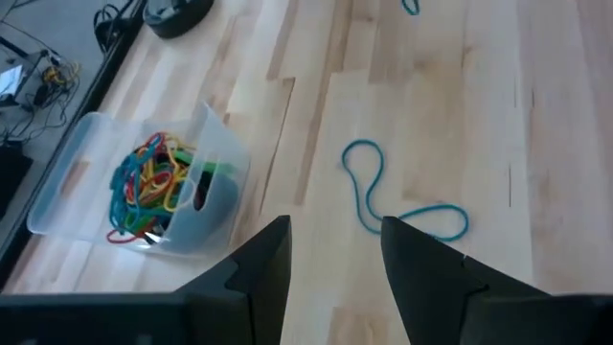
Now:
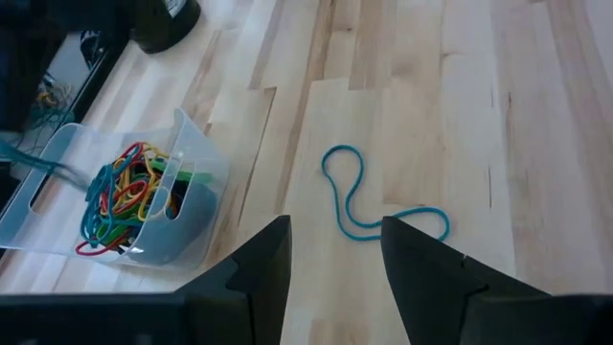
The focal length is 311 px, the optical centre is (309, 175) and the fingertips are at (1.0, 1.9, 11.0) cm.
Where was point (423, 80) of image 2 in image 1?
[446, 74]
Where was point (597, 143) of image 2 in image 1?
out of view
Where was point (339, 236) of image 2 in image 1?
[360, 229]
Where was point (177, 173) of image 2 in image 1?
[203, 167]
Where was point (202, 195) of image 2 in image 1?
[225, 186]
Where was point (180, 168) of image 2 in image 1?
[206, 162]
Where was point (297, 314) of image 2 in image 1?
[318, 301]
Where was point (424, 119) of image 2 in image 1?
[446, 115]
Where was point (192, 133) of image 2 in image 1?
[215, 127]
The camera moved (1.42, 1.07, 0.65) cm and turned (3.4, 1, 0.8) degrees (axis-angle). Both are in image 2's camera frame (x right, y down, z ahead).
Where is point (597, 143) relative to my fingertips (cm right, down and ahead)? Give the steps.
Same point in image 1: out of view, so can't triangulate
Estimated depth ≈ 21.3 cm
Right of the camera ≈ 20.0 cm
Down from the camera ≈ -2.2 cm
From the fingertips = (right, down, depth) - fingertips = (20.0, -2.2, 21.3) - (1.0, 1.9, 11.0) = (19.0, -4.1, 10.3) cm
Between the fingers? no
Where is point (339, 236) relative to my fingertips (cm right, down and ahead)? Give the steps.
Same point in image 1: (360, 229)
Lens distortion: small
With the camera's turn undone = (360, 229) rotated by (-3.4, -1, -0.8) degrees = (356, 247)
Shift in x = 356 - 339 = 17 px
Pixels from centre = 356 - 309 = 47 px
Depth = (focal length · move right - pixels from centre · move ahead) / shift = (311 · 1.42 - 47 · 0.65) / 17 = (441.62 - 30.55) / 17 = 411.07 / 17 = 24.2 cm
Right of the camera = (x - centre x) · depth / focal length = (339 - 309) · 24.2 / 311 = 2.3 cm
Down from the camera = (y - centre y) · depth / focal length = (236 - 175) · 24.2 / 311 = 4.7 cm
From the fingertips = (right, down, depth) - fingertips = (2.3, 4.7, 24.2) - (1.0, 1.9, 11.0) = (1.3, 2.8, 13.2) cm
Between the fingers? no
